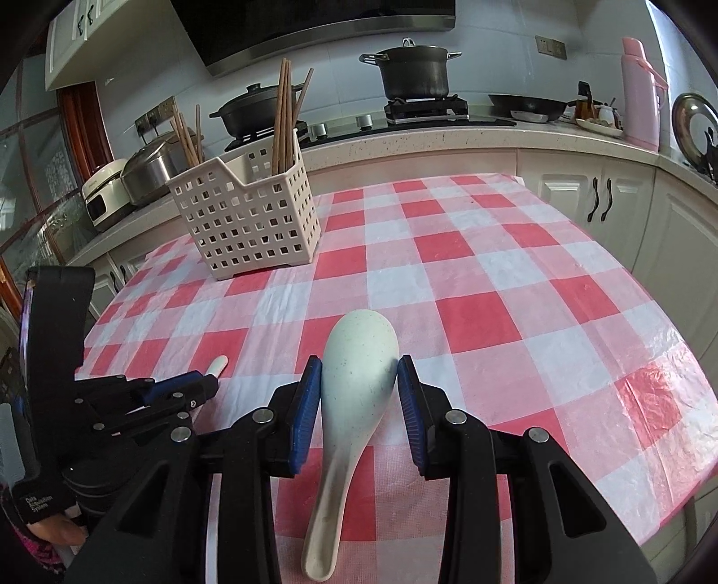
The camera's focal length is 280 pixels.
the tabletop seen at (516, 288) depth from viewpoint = 21.7 centimetres
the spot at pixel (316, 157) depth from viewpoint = 46.1 centimetres
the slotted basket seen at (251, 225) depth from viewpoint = 28.0 centimetres
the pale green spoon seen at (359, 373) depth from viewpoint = 11.1 centimetres
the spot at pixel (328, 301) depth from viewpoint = 25.3 centimetres
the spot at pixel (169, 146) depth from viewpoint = 64.3 centimetres
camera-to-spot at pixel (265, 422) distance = 7.2 centimetres
